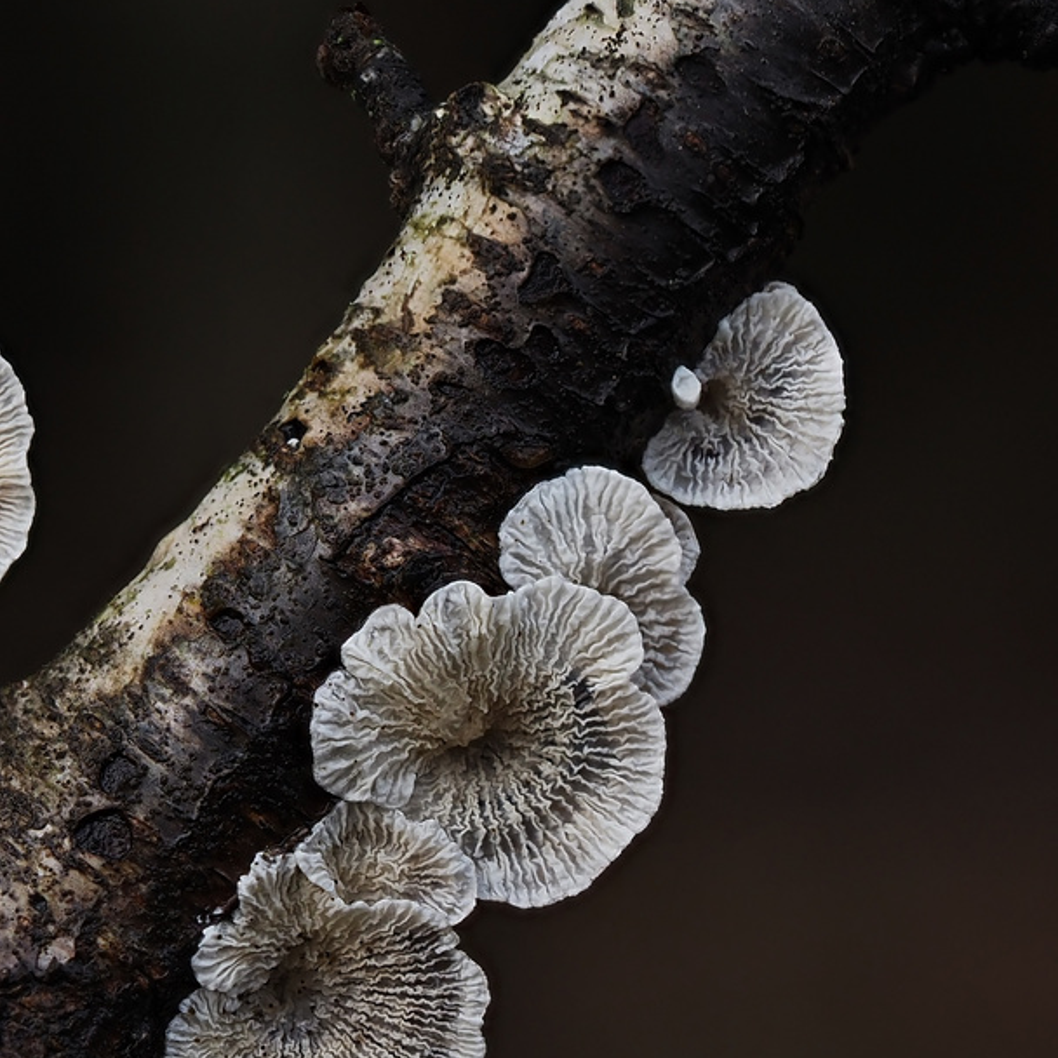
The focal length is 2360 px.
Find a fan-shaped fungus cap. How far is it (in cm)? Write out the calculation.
Location: (500, 731)
Edge pixels: (340, 665), (660, 794)
Size in the image = sqrt((660 - 340)**2 + (794 - 665)**2) = 345 px
Actual size ~ 1.4 cm
Distance = focal length * actual size / size in the image = 2360 * 1.4 / 345 = 9.6 cm
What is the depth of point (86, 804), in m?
0.091
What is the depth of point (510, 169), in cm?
9.4
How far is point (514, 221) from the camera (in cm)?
9.3
